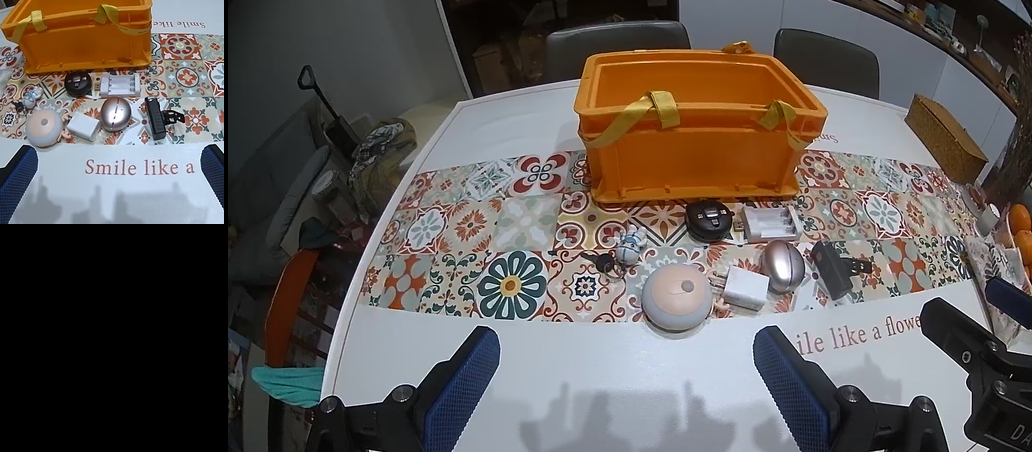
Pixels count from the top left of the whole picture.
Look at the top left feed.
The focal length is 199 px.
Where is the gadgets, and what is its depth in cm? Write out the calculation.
Location: (114, 114)
Opposite edges: (114, 132), (117, 97)
Size in the image = √((117 - 114)² + (132 - 97)²) = 35 px
True size ≈ 6.1 cm
Depth = focal length × true size / size in the image = 199 × 6.1 / 35 = 34.7 cm
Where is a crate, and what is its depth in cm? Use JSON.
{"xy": [84, 33], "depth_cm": 34.8}
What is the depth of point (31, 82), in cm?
42.4
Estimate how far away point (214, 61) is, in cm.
41.1
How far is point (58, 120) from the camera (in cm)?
32.7
